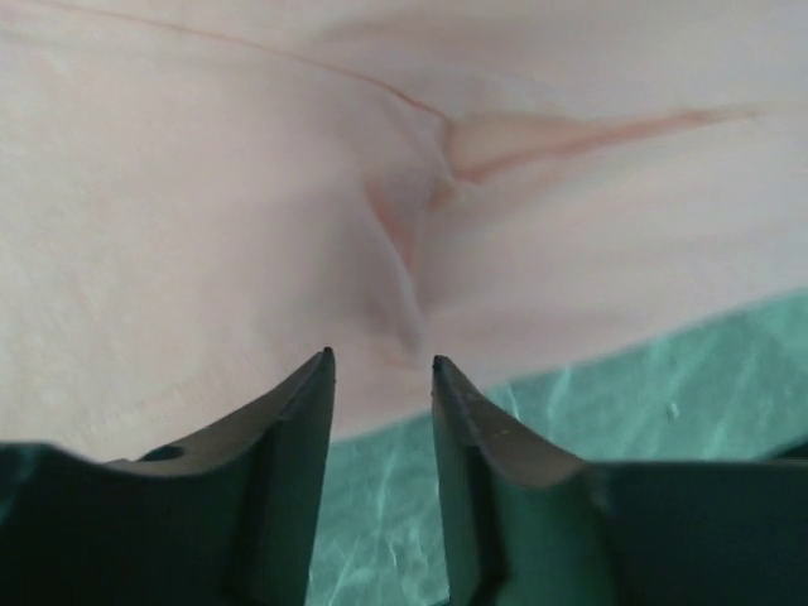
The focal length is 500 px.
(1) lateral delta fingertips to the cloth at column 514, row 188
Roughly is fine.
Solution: right: 5 cm
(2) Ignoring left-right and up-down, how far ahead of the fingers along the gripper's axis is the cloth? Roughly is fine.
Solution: approx. 8 cm
